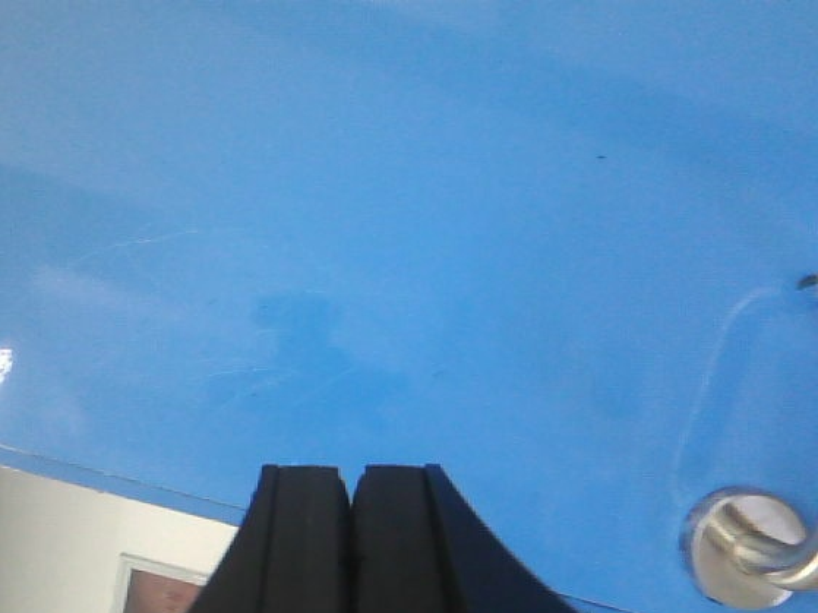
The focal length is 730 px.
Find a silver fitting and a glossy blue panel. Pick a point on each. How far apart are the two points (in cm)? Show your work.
Silver fitting: pixel (758, 544), depth ~ 26.2 cm
Glossy blue panel: pixel (350, 221), depth ~ 27.4 cm
Gap across the image ~ 18.7 cm
Depth gap = 27.4 - 26.2 = 1.2 cm
Straight-line distance = sqrt(gap across the image**2 + depth gap**2) = sqrt(18.7**2 + 1.2**2) = 18.7 cm
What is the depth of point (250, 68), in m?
0.279
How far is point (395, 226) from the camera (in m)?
0.266
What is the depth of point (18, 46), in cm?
28.2
